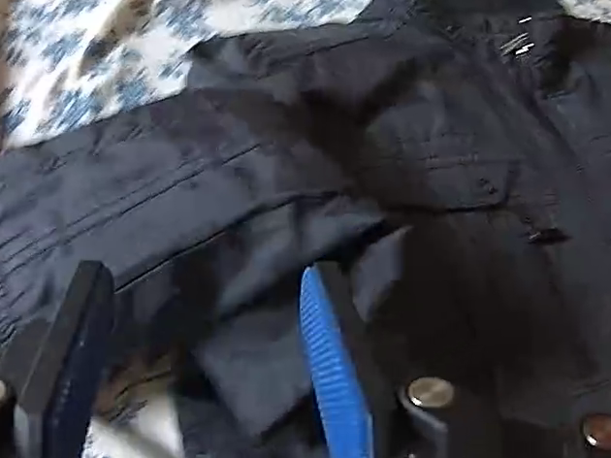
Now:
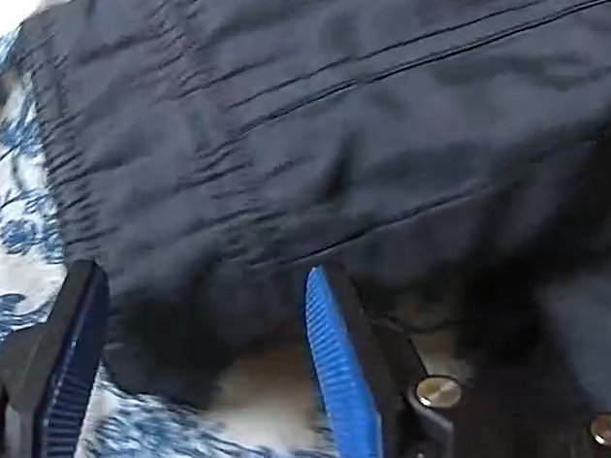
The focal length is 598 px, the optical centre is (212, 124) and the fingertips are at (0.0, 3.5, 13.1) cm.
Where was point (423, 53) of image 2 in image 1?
[92, 222]
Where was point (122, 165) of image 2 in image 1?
out of view
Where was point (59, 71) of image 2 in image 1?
out of view
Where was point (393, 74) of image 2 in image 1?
[76, 236]
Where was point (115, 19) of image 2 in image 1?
out of view
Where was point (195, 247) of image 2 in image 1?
out of view
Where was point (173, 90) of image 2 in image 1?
out of view
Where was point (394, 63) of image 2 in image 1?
[78, 229]
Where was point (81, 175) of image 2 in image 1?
out of view
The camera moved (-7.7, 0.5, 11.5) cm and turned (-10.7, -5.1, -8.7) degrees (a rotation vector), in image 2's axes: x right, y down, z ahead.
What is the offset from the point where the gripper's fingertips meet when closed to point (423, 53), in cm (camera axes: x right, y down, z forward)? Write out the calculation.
Same point in image 1: (92, 222)
Lens distortion: small
Corrected for the turn = (92, 222) rotated by (10.7, 5.1, 8.7) degrees = (143, 94)
Disparity in x = 143 - 423 = -280 px
Pixels from centre = 143 - 212 = -69 px
Depth = (focal length × move right - pixels from centre × move ahead) / disparity = (598 × (-7.7) - (-69) × 11.5) / (-280) = (-4604.6 - (-793.5)) / (-280) = -3811.1 / (-280) = 13.6 cm
Right of the camera ≈ 5.0 cm
Down from the camera ≈ -1.7 cm
Offset = (right, down, depth) - fingertips = (5.0, -1.7, 13.6) - (0.0, 3.5, 13.1) = (5.0, -5.2, 0.5) cm
Between the fingers? no
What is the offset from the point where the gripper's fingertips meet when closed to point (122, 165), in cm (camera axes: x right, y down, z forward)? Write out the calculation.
Same point in image 1: out of view, so can't triangulate
Estimated depth ≈ 14.2 cm
Right of the camera = (x - centre x) × depth / focal length = (122 - 212) × 14.2 / 598 = -2.1 cm
Down from the camera = (y - centre y) × depth / focal length = (165 - 124) × 14.2 / 598 = 1.0 cm
Offset = (right, down, depth) - fingertips = (-2.1, 1.0, 14.2) - (0.0, 3.5, 13.1) = (-2.1, -2.5, 1.1) cm
Between the fingers? no
